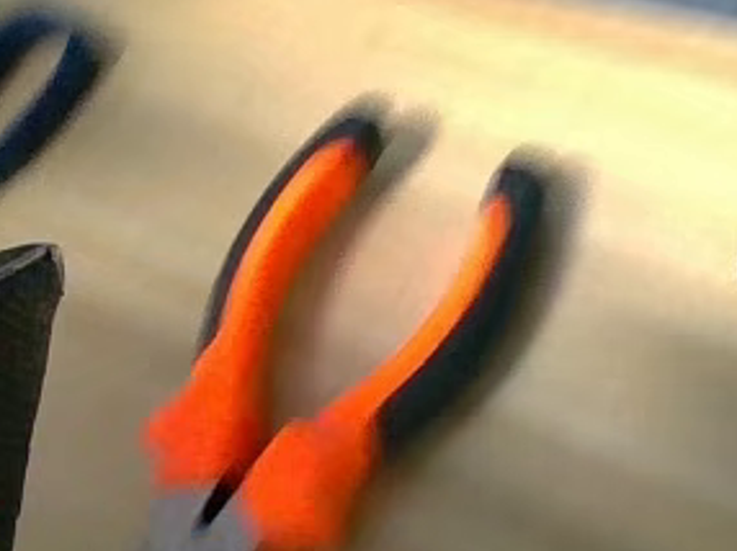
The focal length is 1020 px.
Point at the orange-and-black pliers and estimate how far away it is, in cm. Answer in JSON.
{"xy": [248, 495], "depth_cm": 17.6}
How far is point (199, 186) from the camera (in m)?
0.238
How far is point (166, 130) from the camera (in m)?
0.251
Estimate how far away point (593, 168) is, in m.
0.209
